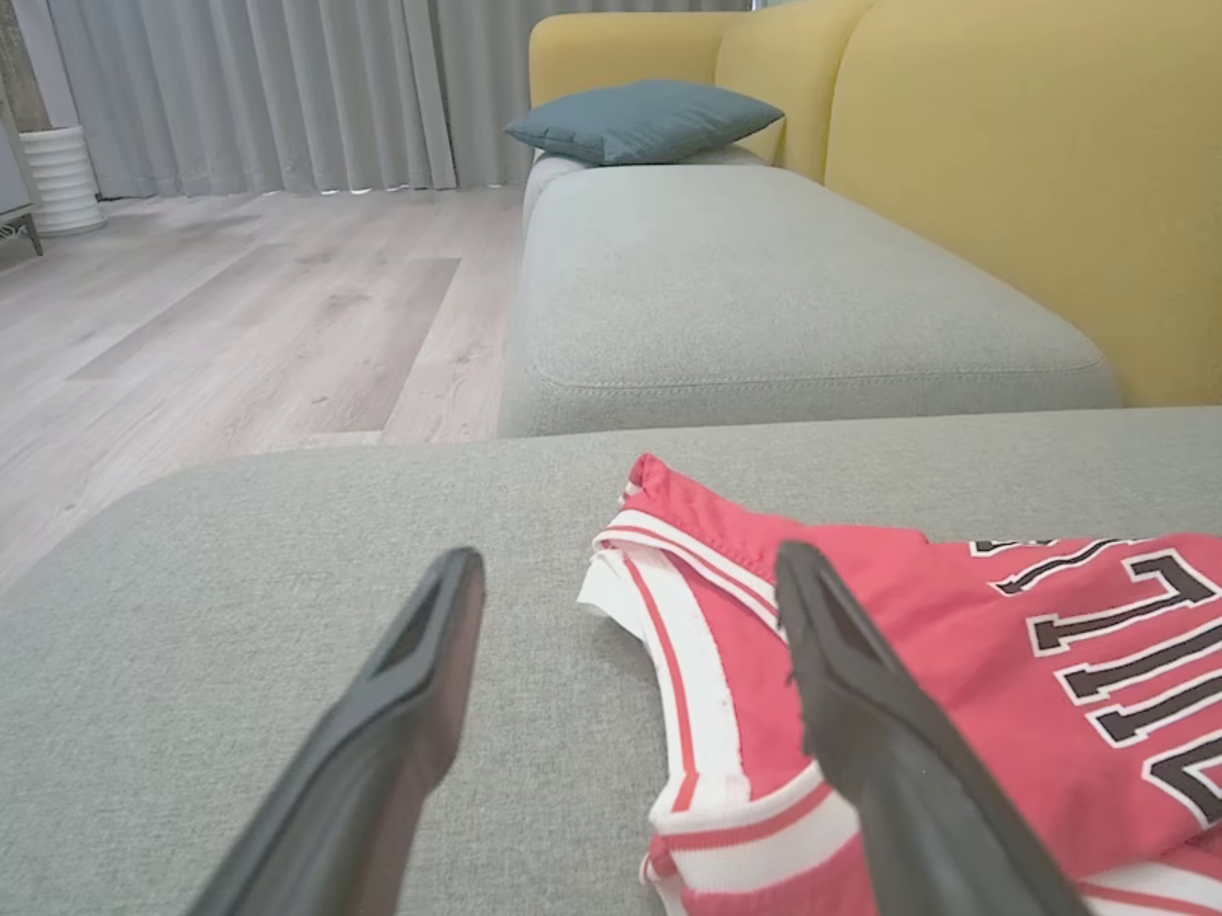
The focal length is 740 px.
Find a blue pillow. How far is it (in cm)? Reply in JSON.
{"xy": [642, 117], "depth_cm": 156.5}
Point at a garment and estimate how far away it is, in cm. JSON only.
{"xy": [1016, 697], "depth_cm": 22.1}
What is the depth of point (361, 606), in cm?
30.7
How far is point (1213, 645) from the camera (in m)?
0.213
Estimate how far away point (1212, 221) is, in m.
0.592
